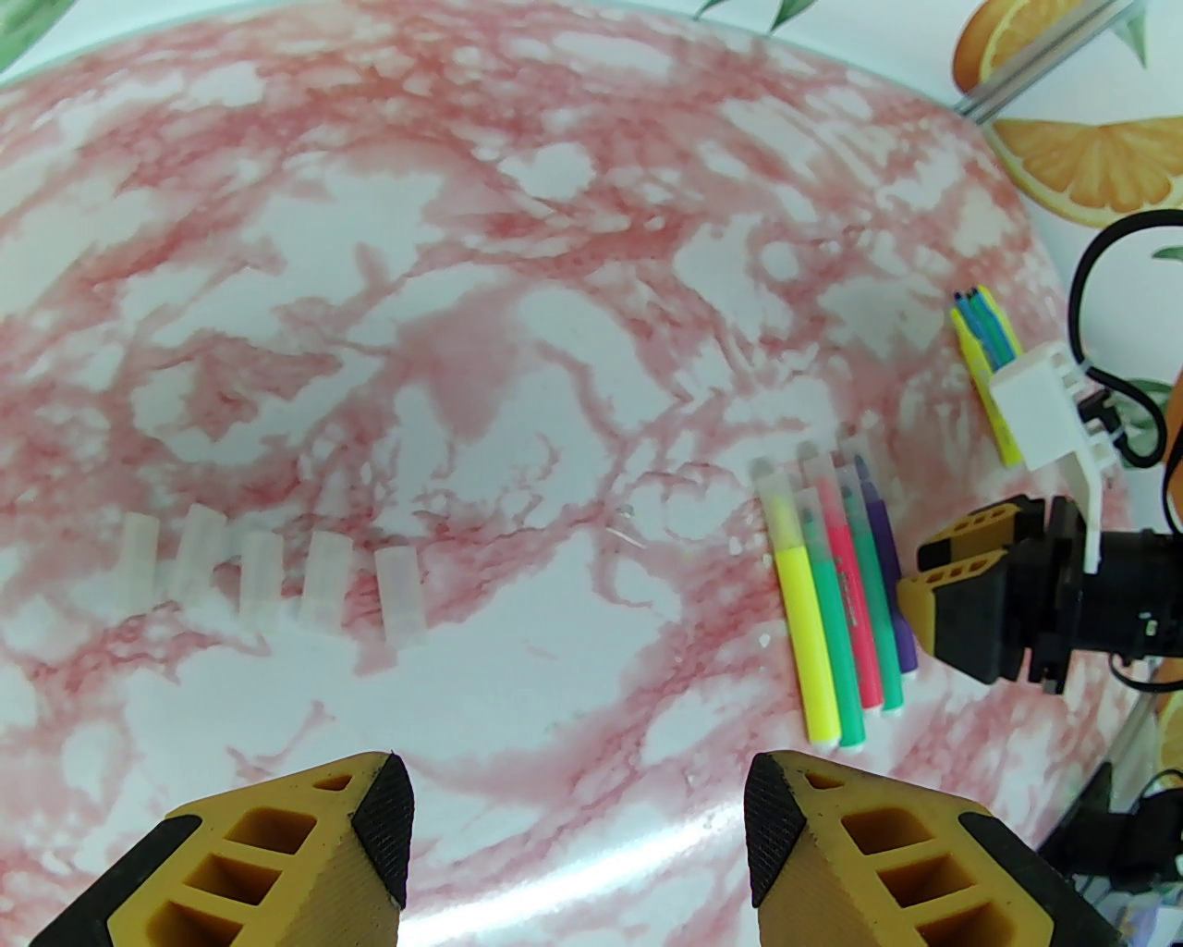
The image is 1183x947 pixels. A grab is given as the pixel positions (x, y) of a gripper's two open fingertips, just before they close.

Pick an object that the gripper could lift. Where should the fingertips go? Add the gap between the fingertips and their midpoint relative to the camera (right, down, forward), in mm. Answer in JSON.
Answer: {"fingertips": [[356, 583], [442, 580]], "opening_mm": 32, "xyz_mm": [-64, 38, 219]}

